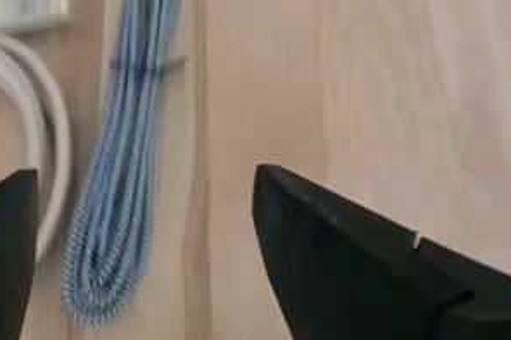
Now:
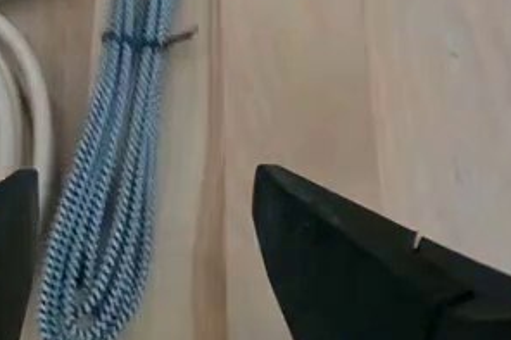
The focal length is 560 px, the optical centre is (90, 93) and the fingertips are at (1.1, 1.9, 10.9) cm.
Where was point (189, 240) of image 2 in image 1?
[180, 229]
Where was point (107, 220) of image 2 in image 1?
[116, 211]
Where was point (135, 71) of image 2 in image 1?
[137, 93]
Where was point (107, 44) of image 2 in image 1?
[115, 70]
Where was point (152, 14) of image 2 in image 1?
[151, 47]
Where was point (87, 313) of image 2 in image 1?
[100, 284]
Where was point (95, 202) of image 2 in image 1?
[107, 198]
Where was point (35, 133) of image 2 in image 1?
[57, 143]
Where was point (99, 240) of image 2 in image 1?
[109, 227]
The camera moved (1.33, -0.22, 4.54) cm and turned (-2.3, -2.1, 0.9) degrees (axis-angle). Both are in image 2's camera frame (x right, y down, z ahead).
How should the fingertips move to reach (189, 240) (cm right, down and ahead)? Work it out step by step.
In image 1: (180, 229)
Lens distortion: small
Corrected for the turn = (180, 229) rotated by (2.3, 2.1, -0.9) degrees = (202, 205)
Disparity in y = 205 - 240 = -35 px
Pixels from centre = 205 - 93 = 112 px
Depth = (focal length * move down - pixels from centre * move ahead) / disparity = (560 * (-0.22) - 112 * 4.54) / (-35) = (-123.2 - 508.48) / (-35) = -631.68 / (-35) = 18.0 cm
Right of the camera = (x - centre x) * depth / focal length = (189 - 90) * 18.0 / 560 = 3.2 cm
Down from the camera = (y - centre y) * depth / focal length = (240 - 93) * 18.0 / 560 = 4.7 cm
Offset = (right, down, depth) - fingertips = (3.2, 4.7, 18.0) - (1.1, 1.9, 10.9) = (2.1, 2.8, 7.1) cm
If I closed now, would that point be between the fingertips? no
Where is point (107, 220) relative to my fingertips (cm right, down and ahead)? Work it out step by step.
In image 1: (116, 211)
Lens distortion: small
Corrected for the turn = (116, 211) rotated by (2.3, 2.1, -0.9) degrees = (138, 187)
Disparity in y = 187 - 220 = -33 px
Pixels from centre = 187 - 93 = 94 px
Depth = (focal length * move down - pixels from centre * move ahead) / disparity = (560 * (-0.22) - 94 * 4.54) / (-33) = (-123.2 - 426.76) / (-33) = -549.96 / (-33) = 16.7 cm
Right of the camera = (x - centre x) * depth / focal length = (107 - 90) * 16.7 / 560 = 0.5 cm
Down from the camera = (y - centre y) * depth / focal length = (220 - 93) * 16.7 / 560 = 3.8 cm
Offset = (right, down, depth) - fingertips = (0.5, 3.8, 16.7) - (1.1, 1.9, 10.9) = (-0.6, 1.9, 5.8) cm
If I closed now, would that point be between the fingertips? no
